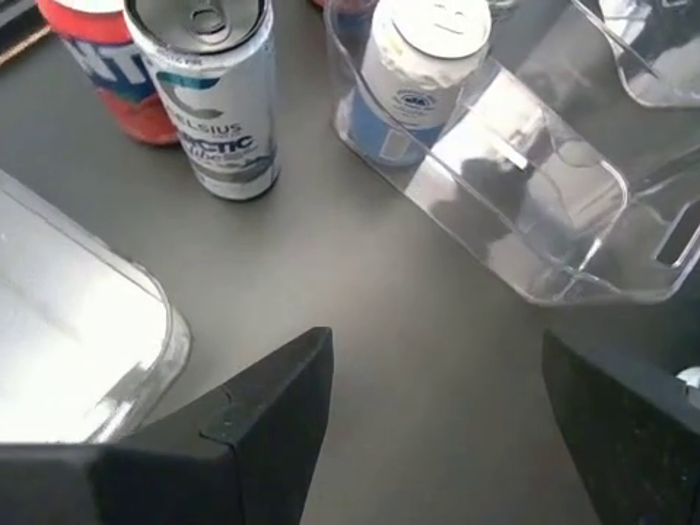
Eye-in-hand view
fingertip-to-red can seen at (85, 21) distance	0.23 m
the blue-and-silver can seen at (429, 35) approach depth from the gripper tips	0.17 m
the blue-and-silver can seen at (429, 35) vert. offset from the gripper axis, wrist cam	0.08 m up
